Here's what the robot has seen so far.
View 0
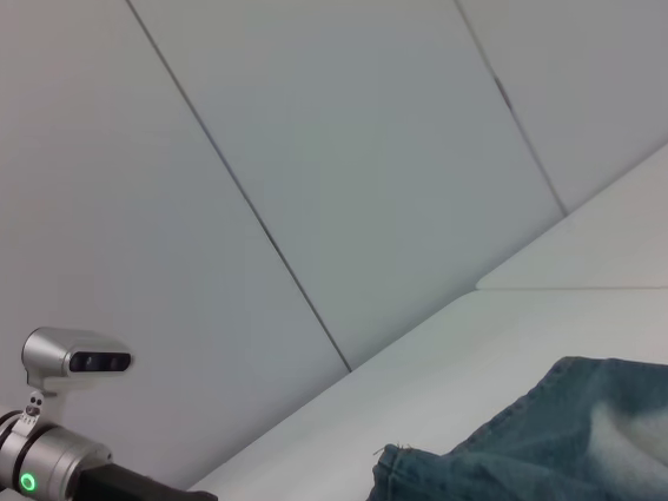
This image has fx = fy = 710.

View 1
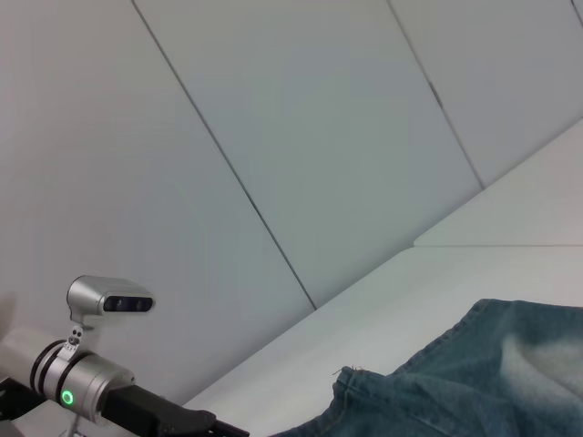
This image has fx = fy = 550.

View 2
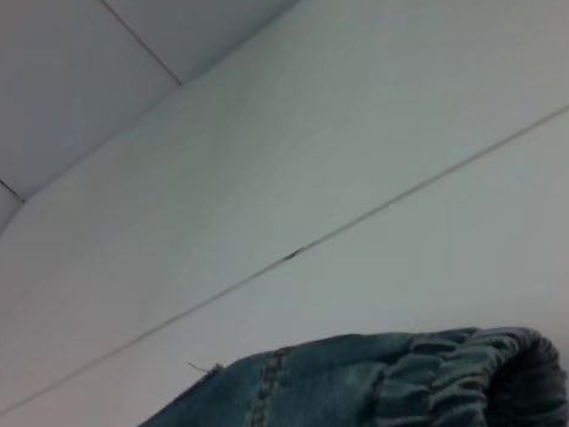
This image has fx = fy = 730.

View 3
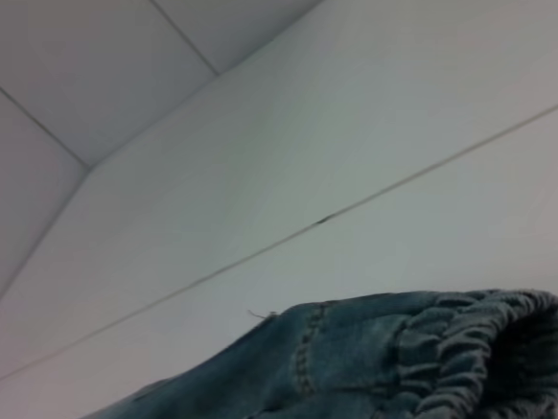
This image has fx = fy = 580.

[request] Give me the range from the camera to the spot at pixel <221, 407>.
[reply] 318 mm
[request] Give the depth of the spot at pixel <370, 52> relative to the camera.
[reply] 629 mm
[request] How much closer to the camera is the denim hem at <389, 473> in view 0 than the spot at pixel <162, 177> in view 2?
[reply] 307 mm
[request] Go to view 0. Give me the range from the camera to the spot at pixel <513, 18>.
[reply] 998 mm
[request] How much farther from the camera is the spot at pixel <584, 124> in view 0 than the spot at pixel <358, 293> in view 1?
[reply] 175 mm
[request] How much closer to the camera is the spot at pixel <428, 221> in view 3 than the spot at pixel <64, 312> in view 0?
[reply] 447 mm
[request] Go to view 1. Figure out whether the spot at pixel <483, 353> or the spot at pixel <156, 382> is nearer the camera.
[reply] the spot at pixel <483, 353>
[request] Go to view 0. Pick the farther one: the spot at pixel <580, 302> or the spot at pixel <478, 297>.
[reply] the spot at pixel <478, 297>
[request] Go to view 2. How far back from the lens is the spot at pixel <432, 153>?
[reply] 440 mm
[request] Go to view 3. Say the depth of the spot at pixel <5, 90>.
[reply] 1100 mm
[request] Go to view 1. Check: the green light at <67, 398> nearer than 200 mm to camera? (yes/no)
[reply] no
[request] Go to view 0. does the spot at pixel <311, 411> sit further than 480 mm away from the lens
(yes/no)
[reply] yes
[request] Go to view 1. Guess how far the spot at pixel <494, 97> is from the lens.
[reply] 1030 mm
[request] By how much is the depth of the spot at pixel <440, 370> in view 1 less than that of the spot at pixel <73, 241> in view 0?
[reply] 282 mm
